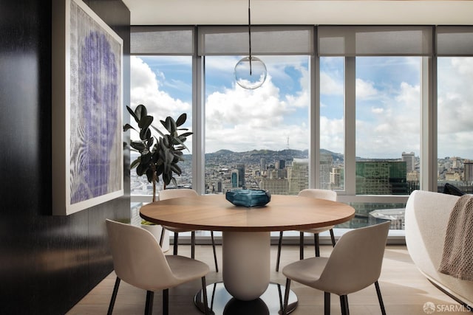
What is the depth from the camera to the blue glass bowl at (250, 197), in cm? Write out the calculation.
Edges: (225, 197), (270, 197)
Real size parallel to the image plane: about 31.4 cm
Size in the image = 270 - 225 = 45 px
Focal length: about 320 px
Distance = focal length * real size / size in the image = 320 * 31.4 / 45 = 223.3 cm
